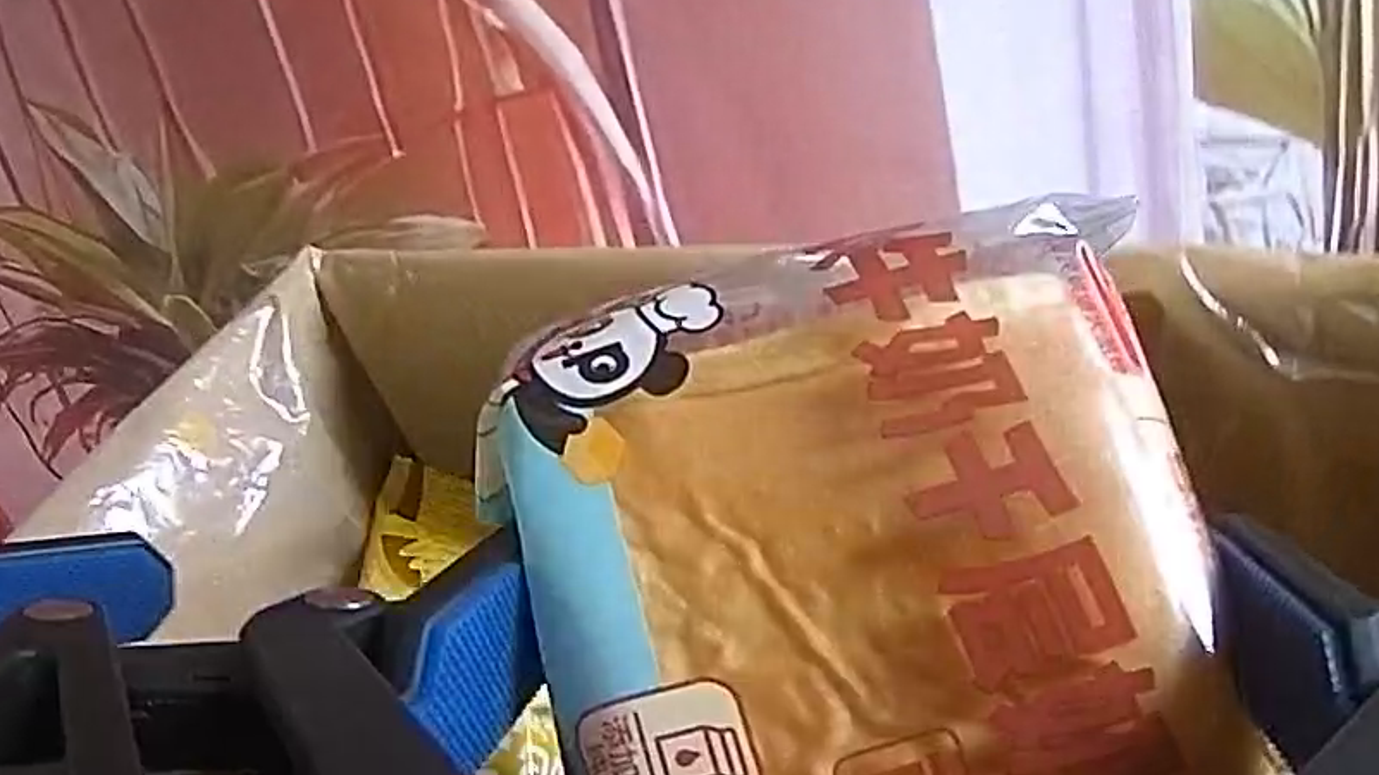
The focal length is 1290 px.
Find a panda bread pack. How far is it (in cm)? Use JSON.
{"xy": [865, 529], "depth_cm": 12.1}
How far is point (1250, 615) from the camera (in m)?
0.112
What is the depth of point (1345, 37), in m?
0.447
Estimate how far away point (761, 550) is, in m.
0.120
